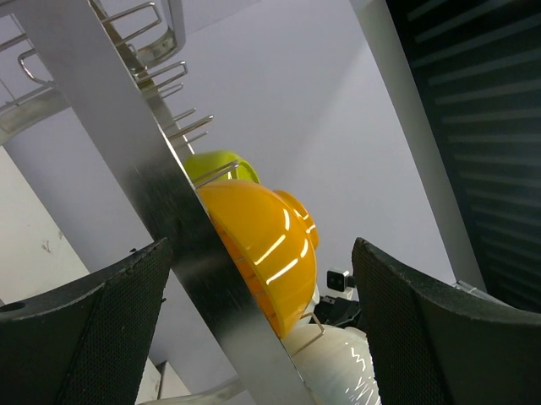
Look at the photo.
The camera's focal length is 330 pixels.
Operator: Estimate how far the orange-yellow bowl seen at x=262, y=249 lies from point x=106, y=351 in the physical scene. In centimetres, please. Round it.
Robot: 10 cm.
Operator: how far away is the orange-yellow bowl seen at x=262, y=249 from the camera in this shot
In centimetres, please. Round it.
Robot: 18 cm.
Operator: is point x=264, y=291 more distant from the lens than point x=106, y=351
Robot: Yes.
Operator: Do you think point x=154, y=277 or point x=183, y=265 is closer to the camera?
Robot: Point x=154, y=277.
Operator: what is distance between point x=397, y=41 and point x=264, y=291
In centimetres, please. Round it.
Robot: 288 cm.
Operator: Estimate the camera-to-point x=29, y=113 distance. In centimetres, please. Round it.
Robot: 32 cm.
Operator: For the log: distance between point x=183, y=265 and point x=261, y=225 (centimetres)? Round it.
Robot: 5 cm.
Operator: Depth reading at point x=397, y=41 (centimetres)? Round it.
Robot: 255 cm.
